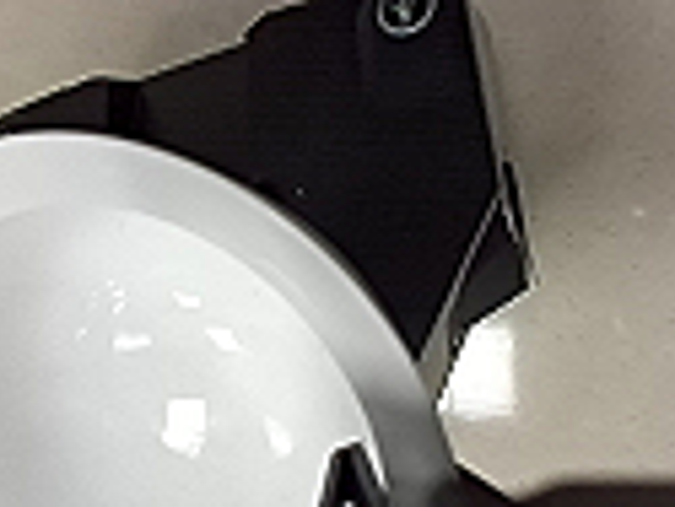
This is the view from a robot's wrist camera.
depth reading for the white bowl at pixel (116, 353): 6.4 in
camera range to point (78, 272): 6.3 in
point (164, 326) distance from viewpoint: 6.4 in
further back: point (62, 461) or point (602, 24): Point (602, 24)
point (531, 164) depth value: 25.1 in
which farther point (348, 396) or point (650, 299): Point (650, 299)
Euclidean distance point (531, 164) to the white bowl at pixel (116, 353): 23.4 in
